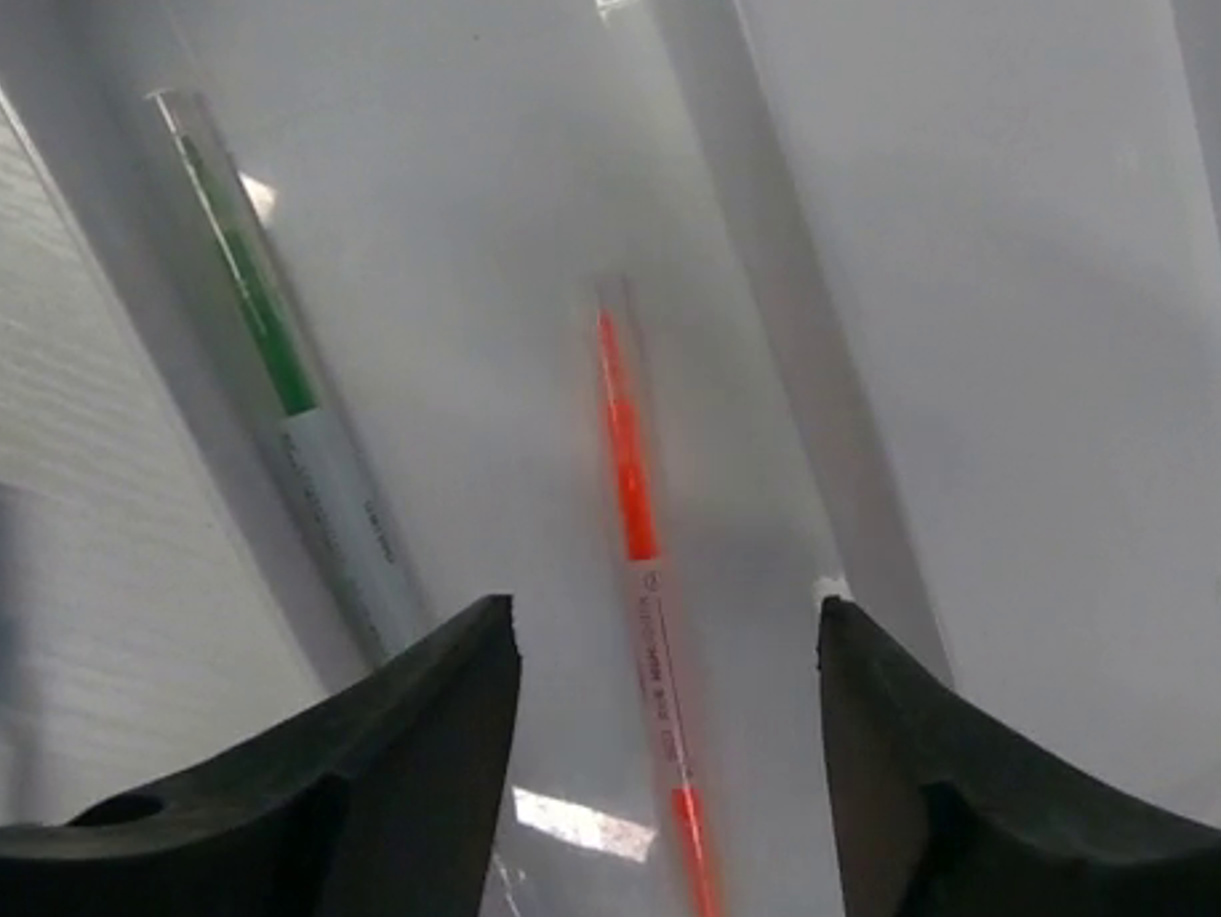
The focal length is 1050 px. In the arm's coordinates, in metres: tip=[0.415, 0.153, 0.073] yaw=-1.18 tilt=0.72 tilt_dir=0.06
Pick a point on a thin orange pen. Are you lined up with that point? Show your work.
Thin orange pen: pixel (657, 614)
Going straight down, the gripper lands at: (603, 537)
Error right in the image ≈ 0.011 m
Error up in the image ≈ -0.016 m
Image right, in the arm's axes = (cos(yaw), sin(yaw)) = (cos(-1.18), sin(-1.18)) = (0.381, -0.925)
Image up, in the arm's axes = (-sin(yaw), cos(yaw)) = (0.925, 0.381)
Move = error right · image right + error up · image up = 0.011 · (0.381, -0.925) + (-0.016) · (0.925, 0.381) = (-0.011, -0.016) m
Target = tip + move = (0.415, 0.153) + (-0.011, -0.016) = (0.404, 0.137) m
Distance to move = √((-0.011)² + (-0.016)²) = 0.019 m
Lined up (within 0.02 m)? 0.019 < 0.02, so yes
